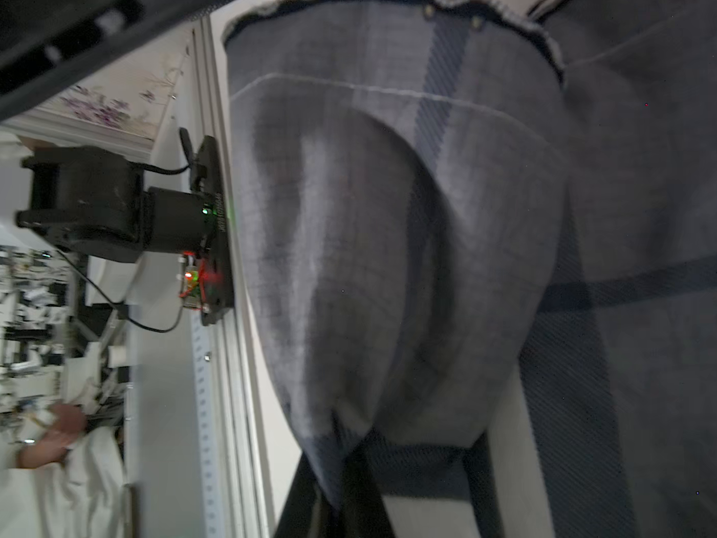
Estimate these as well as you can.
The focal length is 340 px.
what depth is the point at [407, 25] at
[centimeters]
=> About 7.1 centimeters.
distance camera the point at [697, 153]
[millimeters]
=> About 94 millimeters.
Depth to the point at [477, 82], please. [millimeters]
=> 72 millimeters or so.
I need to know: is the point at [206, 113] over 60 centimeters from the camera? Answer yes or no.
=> no
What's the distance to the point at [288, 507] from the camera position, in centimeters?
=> 7.0 centimeters or so.
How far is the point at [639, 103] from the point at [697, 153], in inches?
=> Around 0.8 inches.
